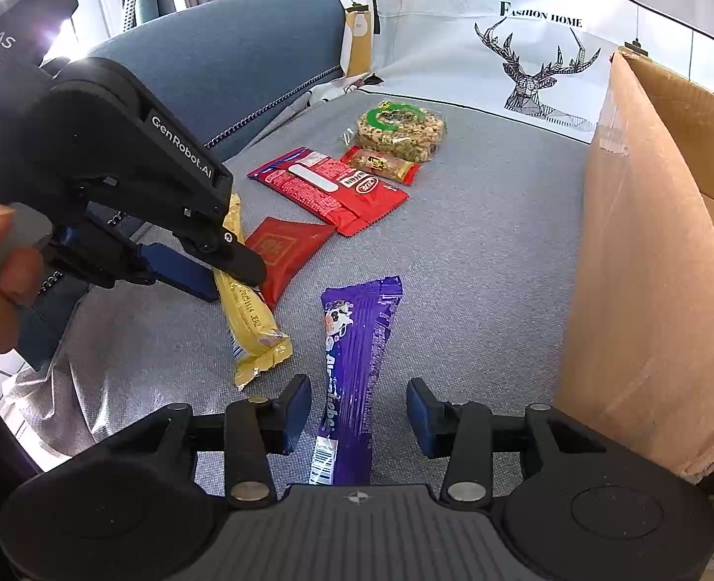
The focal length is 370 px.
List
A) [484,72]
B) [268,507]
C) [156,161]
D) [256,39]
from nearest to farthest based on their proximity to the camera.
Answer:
[268,507]
[156,161]
[256,39]
[484,72]

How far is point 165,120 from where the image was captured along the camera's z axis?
0.101 meters

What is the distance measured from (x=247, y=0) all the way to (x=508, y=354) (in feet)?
1.485

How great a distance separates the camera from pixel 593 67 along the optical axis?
0.371 metres

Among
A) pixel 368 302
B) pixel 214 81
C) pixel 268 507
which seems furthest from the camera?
pixel 214 81

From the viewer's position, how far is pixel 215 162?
125 millimetres

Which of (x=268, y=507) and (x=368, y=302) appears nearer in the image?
(x=268, y=507)

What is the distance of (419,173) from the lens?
302 mm

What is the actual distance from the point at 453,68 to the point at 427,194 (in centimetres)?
30.9

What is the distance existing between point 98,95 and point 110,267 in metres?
0.106

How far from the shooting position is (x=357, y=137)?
321mm

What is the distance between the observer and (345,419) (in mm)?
121

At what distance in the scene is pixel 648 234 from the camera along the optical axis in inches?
3.87

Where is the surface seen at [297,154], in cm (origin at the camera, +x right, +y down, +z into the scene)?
(-5.6, -12.9, 33.0)

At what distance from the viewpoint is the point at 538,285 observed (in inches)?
8.49

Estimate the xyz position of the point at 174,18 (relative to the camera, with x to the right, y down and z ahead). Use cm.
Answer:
(-18.4, -27.6, 26.0)

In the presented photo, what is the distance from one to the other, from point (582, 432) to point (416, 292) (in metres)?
0.152

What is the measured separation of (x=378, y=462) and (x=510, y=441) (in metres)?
0.089

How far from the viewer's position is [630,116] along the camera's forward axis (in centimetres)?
13.9

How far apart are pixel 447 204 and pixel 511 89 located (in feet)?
1.006

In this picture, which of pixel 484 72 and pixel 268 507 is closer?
pixel 268 507

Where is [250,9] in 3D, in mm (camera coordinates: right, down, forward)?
(-119, -314, 310)

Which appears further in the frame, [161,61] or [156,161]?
[161,61]
